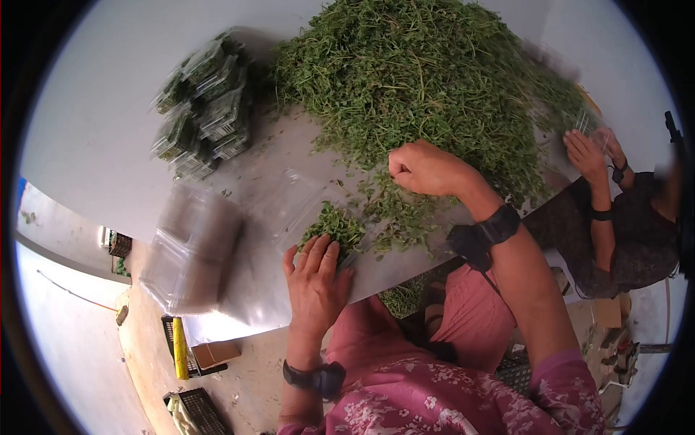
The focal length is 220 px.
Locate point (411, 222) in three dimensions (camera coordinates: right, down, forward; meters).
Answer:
(0.093, -0.003, 0.366)

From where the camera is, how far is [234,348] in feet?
3.716

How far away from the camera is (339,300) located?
0.307 meters

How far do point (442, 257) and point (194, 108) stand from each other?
0.700m

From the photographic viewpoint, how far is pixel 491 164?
0.327 meters

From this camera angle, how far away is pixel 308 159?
17.74 inches

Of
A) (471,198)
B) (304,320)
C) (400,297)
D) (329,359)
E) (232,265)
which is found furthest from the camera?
(400,297)

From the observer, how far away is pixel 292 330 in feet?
0.965

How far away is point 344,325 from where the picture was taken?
19.43 inches

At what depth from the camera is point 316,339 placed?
0.287 m

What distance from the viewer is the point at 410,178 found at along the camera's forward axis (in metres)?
0.287

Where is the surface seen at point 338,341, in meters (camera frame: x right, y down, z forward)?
(-0.041, 0.282, 0.480)

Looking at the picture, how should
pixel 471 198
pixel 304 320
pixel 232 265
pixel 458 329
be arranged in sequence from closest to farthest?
pixel 471 198
pixel 304 320
pixel 458 329
pixel 232 265

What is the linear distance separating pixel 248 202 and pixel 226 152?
16.1cm

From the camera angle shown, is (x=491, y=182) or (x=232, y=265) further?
(x=232, y=265)

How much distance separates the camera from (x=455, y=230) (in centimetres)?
26.1

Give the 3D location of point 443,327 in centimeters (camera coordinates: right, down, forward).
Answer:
(16.7, 19.6, 36.5)

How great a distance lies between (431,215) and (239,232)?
0.378 metres

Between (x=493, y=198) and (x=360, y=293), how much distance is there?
0.249 m

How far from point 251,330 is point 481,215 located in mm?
432

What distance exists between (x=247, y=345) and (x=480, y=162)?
150.6 cm

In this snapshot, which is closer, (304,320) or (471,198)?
(471,198)

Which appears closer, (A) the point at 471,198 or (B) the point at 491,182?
(A) the point at 471,198
